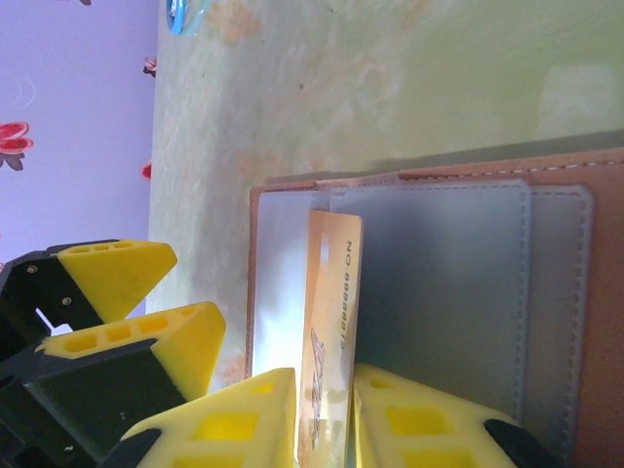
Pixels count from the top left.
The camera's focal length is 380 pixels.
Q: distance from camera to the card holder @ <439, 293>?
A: 0.089 m
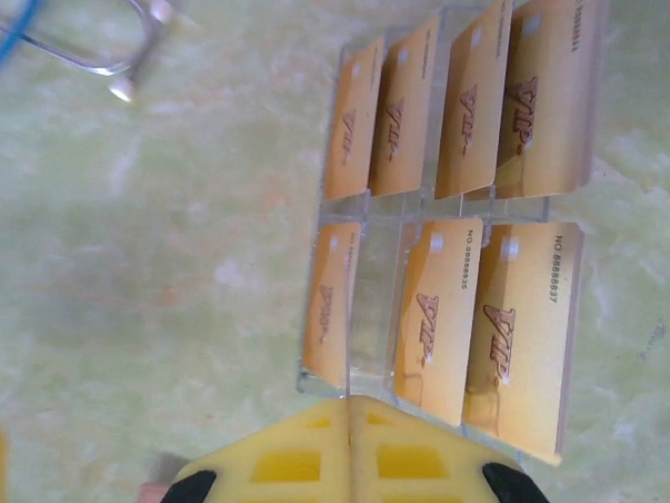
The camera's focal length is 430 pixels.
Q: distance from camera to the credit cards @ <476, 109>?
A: 0.192 m
